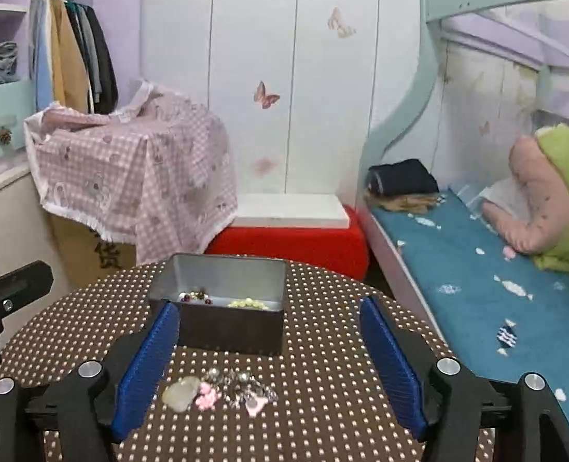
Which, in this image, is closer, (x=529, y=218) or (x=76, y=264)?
(x=76, y=264)

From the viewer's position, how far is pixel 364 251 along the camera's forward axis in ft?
4.791

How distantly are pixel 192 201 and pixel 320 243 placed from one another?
59.2 centimetres

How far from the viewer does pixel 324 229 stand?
1.422 m

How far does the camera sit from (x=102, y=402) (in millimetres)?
61

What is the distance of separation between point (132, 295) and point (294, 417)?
28.0 centimetres

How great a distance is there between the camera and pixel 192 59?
135.1 centimetres

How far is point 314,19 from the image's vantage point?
50.89 inches

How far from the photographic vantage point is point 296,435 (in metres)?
0.250

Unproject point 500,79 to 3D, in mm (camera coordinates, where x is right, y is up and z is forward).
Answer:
(1269, 861, 1393)

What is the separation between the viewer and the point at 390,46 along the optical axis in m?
1.352

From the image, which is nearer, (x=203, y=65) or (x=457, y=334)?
(x=457, y=334)

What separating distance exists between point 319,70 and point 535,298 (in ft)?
4.436

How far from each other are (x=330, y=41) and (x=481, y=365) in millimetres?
1451

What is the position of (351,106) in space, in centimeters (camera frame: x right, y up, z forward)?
(34.3, 62.1, 149.6)

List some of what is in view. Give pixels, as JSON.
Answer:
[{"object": "red bead bracelet", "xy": [196, 295]}]

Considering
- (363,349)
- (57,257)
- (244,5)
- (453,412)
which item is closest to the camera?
(453,412)

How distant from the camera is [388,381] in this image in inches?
3.43
